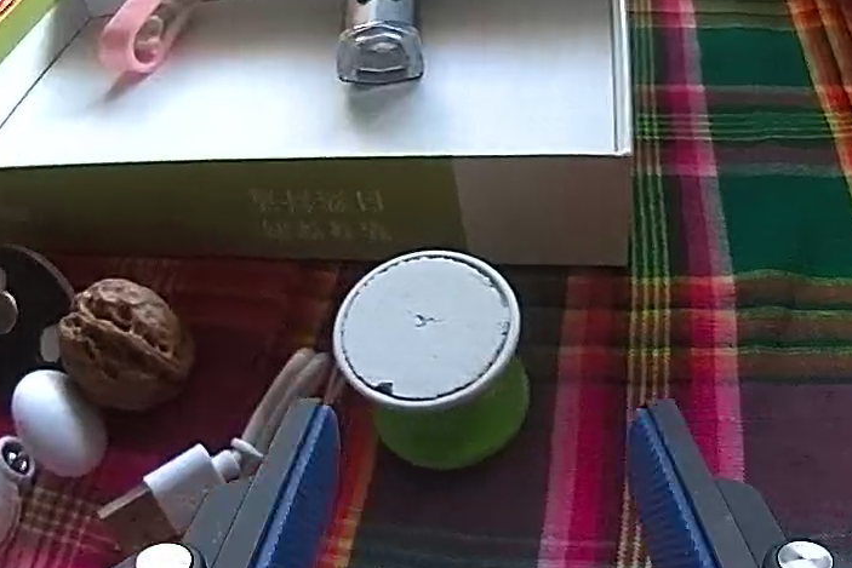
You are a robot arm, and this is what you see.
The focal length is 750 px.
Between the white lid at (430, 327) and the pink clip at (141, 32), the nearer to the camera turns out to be the white lid.
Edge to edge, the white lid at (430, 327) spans 3.3 cm.
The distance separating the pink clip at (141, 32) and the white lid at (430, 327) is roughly 20.2 cm.
